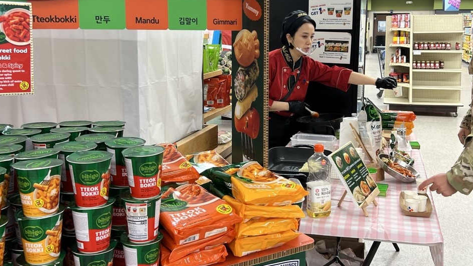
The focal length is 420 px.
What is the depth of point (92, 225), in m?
1.155
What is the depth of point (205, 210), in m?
1.339
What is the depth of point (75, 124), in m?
1.601
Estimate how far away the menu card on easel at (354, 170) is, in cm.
205.5
